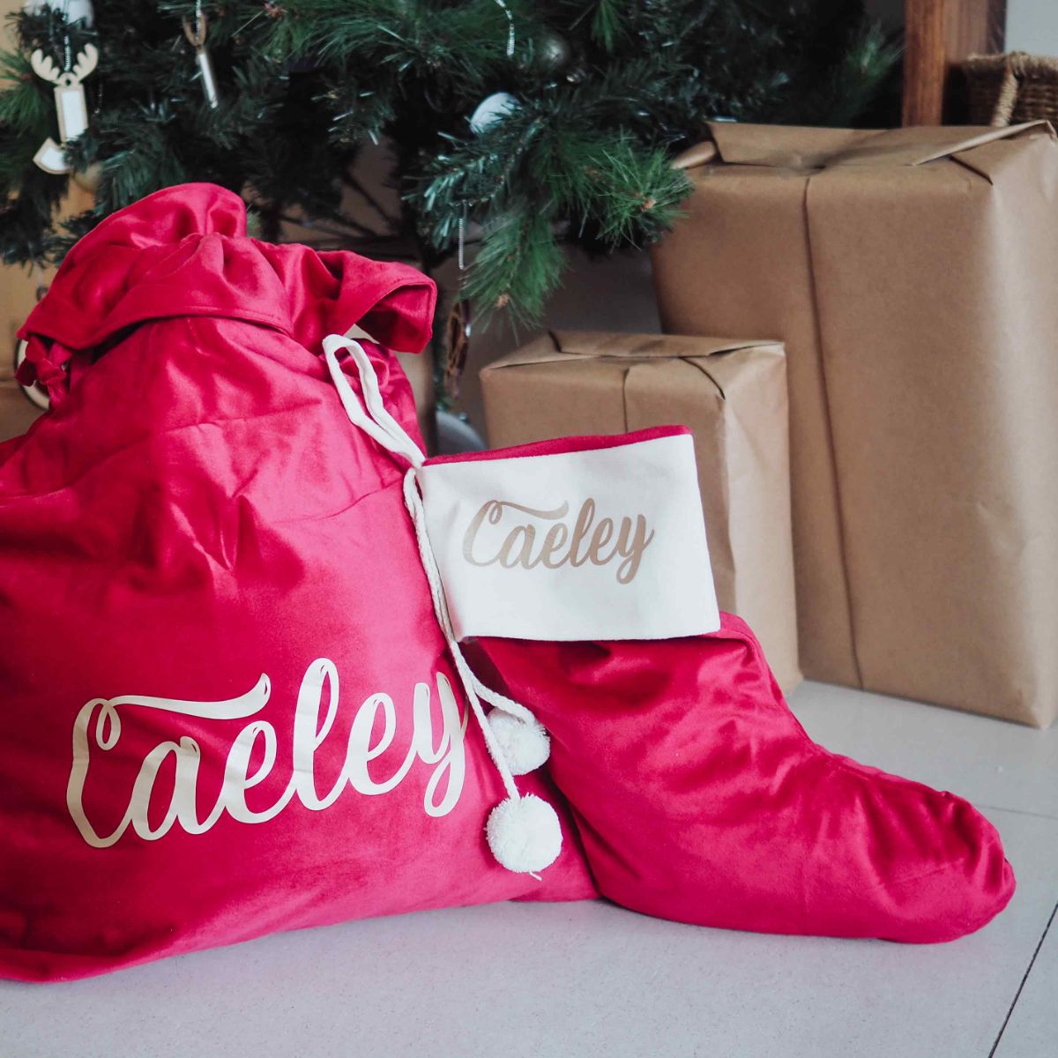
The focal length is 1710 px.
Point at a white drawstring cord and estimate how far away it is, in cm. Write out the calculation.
Pixel: (514, 816)
Endpoints: (340, 334), (544, 863)
Span in pixels = √((544 − 340)² + (863 − 334)²) = 567 px
Physical span ≈ 38.6 cm
Depth = focal length × physical span / span in pixels = 1710 × 38.6 / 567 = 116.4 cm
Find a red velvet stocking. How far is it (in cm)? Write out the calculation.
Pixel: (745, 797)
Endpoints: (478, 644), (986, 920)
Span in pixels = √((986 − 478)² + (920 − 644)²) = 578 px
Physical span ≈ 38.4 cm
Depth = focal length × physical span / span in pixels = 1710 × 38.4 / 578 = 113.6 cm
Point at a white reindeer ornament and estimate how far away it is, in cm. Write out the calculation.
Pixel: (64, 104)
Endpoints: (55, 175), (85, 44)
Span in pixels = √((85 − 55)² + (175 − 44)²) = 134 px
Physical span ≈ 11.1 cm
Depth = focal length × physical span / span in pixels = 1710 × 11.1 / 134 = 141.6 cm
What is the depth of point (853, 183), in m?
1.303
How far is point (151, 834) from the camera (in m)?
1.102
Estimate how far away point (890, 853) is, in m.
1.125
